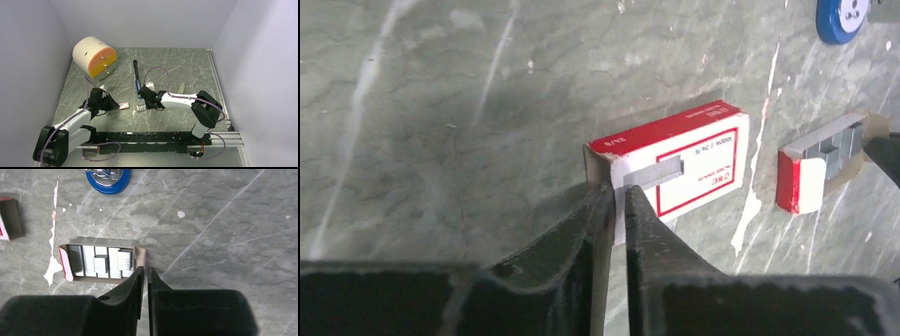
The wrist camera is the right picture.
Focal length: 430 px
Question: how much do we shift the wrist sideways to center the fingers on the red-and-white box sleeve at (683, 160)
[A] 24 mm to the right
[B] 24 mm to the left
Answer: A

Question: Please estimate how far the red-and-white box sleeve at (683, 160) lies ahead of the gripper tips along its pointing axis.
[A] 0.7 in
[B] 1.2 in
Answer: A

